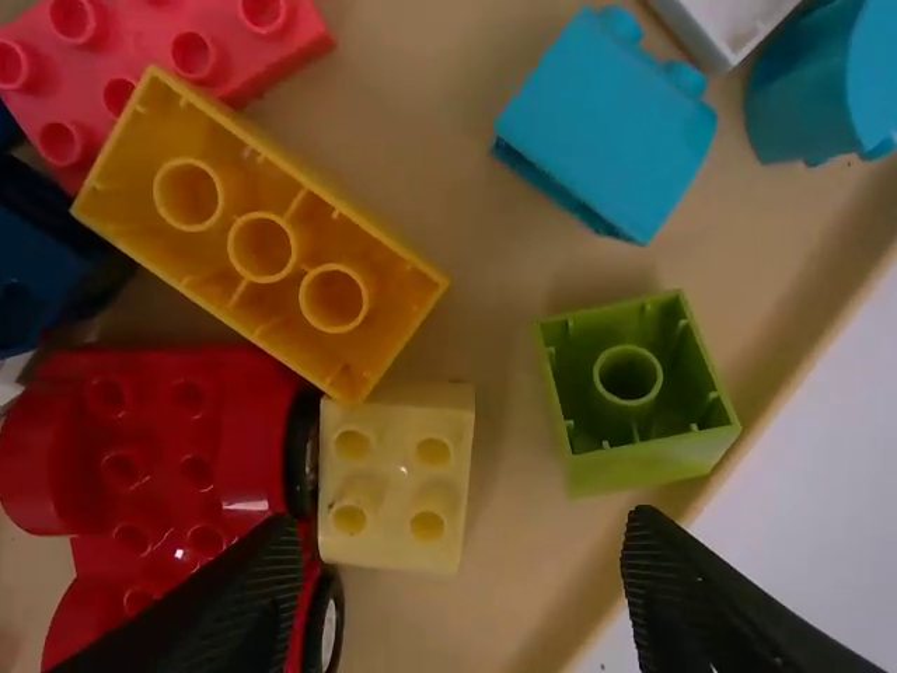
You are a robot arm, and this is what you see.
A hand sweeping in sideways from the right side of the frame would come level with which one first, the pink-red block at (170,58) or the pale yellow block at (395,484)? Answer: the pale yellow block
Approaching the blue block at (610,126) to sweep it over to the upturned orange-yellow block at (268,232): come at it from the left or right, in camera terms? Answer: right
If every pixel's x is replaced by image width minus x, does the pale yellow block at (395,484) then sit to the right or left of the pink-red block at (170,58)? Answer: left
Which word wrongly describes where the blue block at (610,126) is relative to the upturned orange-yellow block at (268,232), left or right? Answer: left
